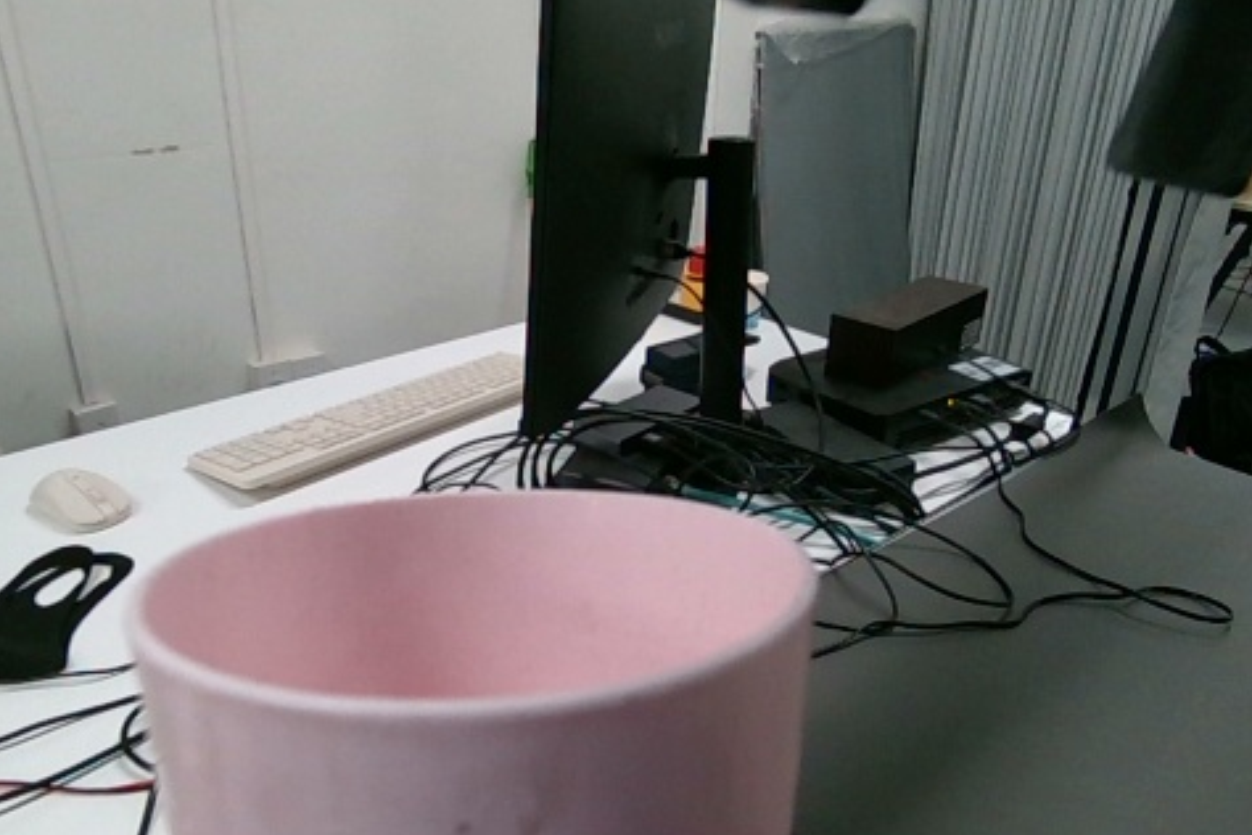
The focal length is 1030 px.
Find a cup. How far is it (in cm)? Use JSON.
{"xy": [487, 809], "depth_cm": 8.0}
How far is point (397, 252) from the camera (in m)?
2.489
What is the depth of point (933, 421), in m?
1.091
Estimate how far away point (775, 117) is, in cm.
209.3
